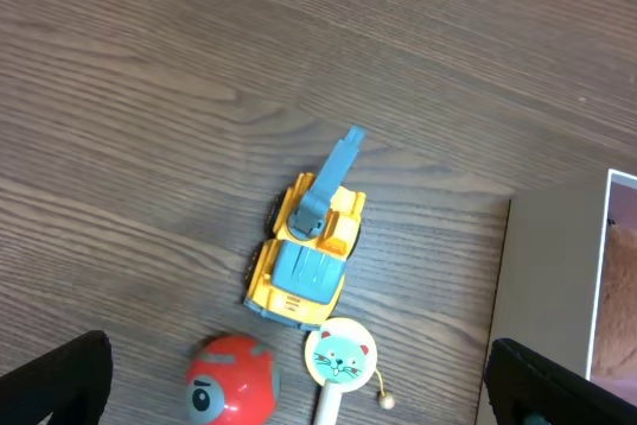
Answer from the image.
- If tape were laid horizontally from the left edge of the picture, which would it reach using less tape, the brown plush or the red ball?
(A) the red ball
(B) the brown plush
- (A)
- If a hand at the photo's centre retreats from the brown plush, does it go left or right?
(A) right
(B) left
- (B)
